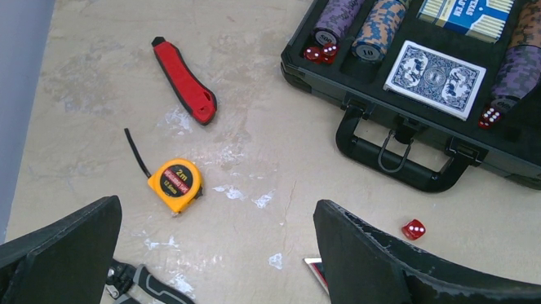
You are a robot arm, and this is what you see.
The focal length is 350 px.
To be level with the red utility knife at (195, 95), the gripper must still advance 27.0 centimeters.
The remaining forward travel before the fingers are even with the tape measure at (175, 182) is 16.8 centimeters.
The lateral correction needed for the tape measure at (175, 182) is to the left.
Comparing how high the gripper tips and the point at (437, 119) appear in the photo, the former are lower.
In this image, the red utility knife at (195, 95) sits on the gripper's left.
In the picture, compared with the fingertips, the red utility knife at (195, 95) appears higher.
